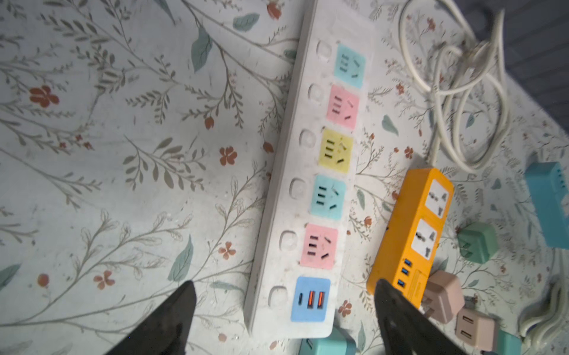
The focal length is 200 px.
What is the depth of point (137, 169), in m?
0.16
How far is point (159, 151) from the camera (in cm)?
16.3
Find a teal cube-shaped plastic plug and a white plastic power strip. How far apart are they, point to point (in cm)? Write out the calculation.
Teal cube-shaped plastic plug: pixel (477, 237), depth ≈ 27.7 cm
White plastic power strip: pixel (289, 308), depth ≈ 16.7 cm
Difference in the image plane ≈ 26.5 cm
Depth difference = 27.7 - 16.7 = 11.0 cm
Total distance = √(difference in the image plane² + depth difference²) = √(26.5² + 11.0²) = 28.7 cm
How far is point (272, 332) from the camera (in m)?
0.16
